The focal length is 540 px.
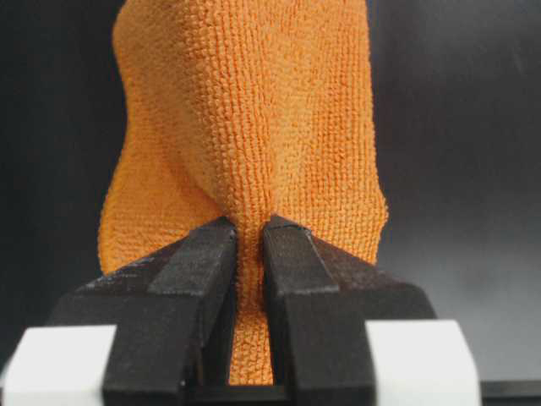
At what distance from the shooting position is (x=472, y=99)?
11.30 inches

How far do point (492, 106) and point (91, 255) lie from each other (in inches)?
9.24

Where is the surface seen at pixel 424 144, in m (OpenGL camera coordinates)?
(0.089, 0.030, -0.292)

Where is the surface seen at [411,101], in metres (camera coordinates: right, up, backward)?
(0.081, 0.052, -0.288)

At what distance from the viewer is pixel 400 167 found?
0.966ft

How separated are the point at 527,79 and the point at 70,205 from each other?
25.8 centimetres

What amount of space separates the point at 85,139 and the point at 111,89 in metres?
0.031

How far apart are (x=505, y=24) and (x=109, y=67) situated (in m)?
0.209

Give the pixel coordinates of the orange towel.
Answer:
(246, 127)

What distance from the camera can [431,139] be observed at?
0.291m

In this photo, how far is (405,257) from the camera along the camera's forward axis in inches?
11.80

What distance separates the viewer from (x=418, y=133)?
29.1 cm

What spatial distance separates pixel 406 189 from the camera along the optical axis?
0.296m

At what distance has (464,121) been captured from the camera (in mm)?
289

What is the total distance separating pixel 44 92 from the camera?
0.293 metres
